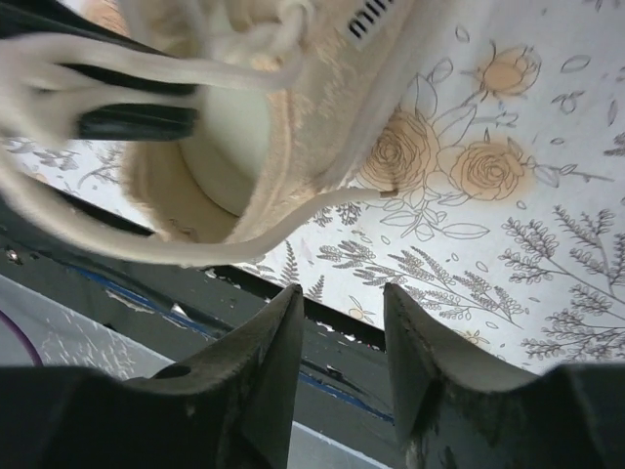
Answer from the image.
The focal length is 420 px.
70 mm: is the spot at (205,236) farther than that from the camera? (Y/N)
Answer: Y
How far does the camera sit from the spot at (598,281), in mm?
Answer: around 174 mm
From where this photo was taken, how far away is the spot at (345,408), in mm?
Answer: around 297 mm
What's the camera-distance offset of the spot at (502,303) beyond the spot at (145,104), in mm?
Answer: around 107 mm
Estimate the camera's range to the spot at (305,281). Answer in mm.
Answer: around 251 mm
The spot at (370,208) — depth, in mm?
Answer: around 204 mm
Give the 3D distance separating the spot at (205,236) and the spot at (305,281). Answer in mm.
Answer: around 108 mm
